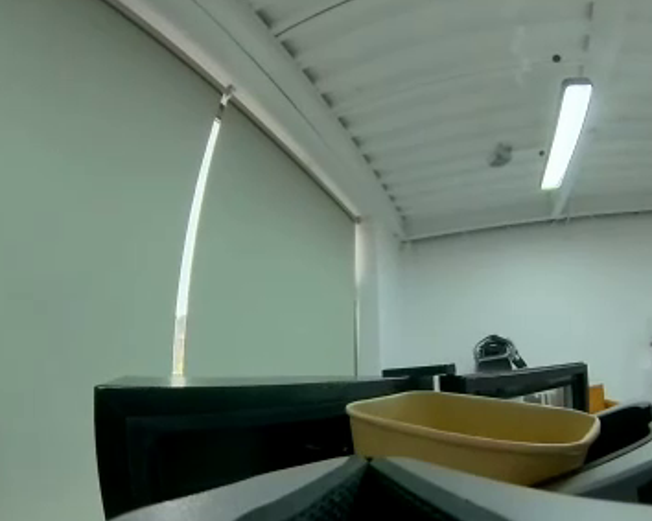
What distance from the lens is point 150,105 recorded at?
1141 millimetres

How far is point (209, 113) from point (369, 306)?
6.462 feet

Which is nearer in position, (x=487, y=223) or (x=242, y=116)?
(x=242, y=116)

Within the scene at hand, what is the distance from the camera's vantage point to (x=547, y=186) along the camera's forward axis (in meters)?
2.04

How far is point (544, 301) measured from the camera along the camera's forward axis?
8.620 feet

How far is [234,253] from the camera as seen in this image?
1.45 meters

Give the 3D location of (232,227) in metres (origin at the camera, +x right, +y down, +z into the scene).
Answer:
(-0.487, -0.183, 1.477)

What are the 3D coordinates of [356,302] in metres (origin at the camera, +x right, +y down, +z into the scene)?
(0.289, 0.400, 2.630)

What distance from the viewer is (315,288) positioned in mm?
2070

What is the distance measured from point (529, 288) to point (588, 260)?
84.0cm

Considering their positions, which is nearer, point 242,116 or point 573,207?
point 242,116

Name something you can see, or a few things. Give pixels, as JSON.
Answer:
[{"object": "container", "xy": [468, 433]}]

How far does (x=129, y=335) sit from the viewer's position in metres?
0.91

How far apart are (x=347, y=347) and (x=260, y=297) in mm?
1099

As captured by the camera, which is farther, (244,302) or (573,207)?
(573,207)

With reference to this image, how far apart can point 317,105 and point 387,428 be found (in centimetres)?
219.6

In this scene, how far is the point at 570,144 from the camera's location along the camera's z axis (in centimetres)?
156.5

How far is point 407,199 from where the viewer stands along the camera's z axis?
312.2cm
